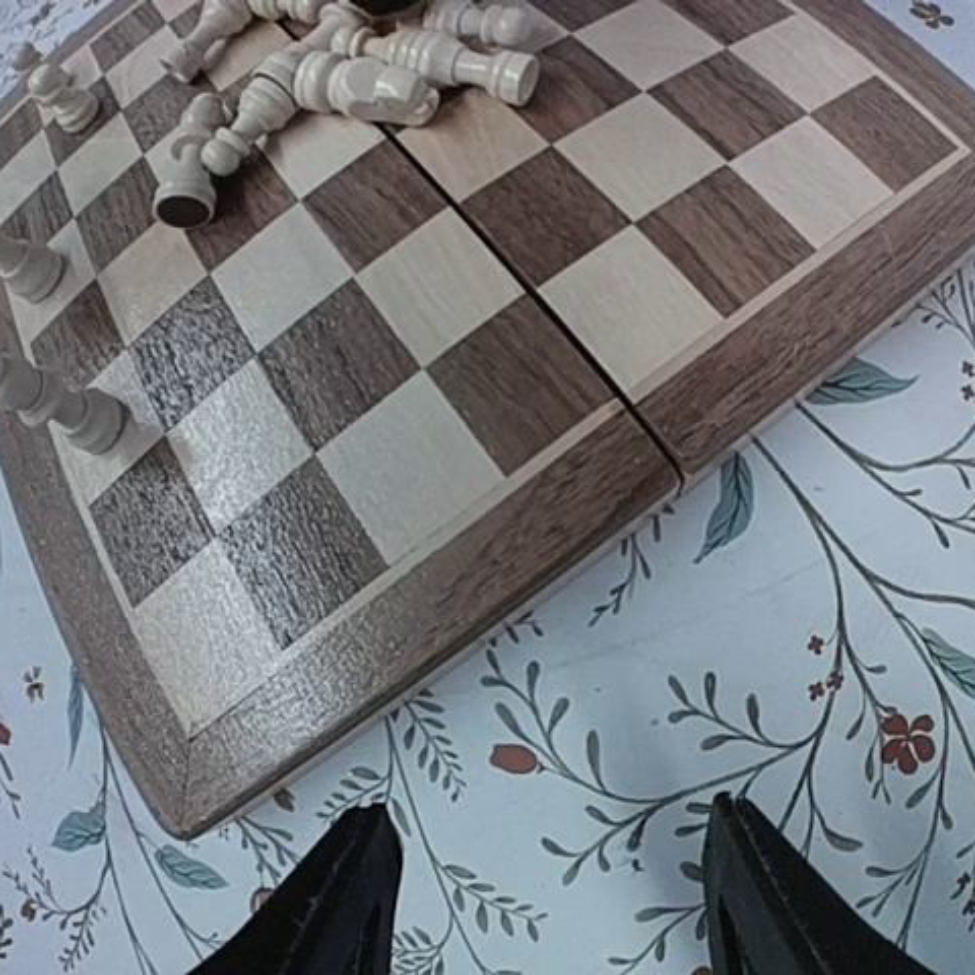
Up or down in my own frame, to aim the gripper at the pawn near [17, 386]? up
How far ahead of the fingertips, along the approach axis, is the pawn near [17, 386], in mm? 55 millimetres
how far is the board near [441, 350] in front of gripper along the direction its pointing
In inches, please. 3.2 inches
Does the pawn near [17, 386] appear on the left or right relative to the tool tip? left
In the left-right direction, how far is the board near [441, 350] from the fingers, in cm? left: 2.1 centimetres
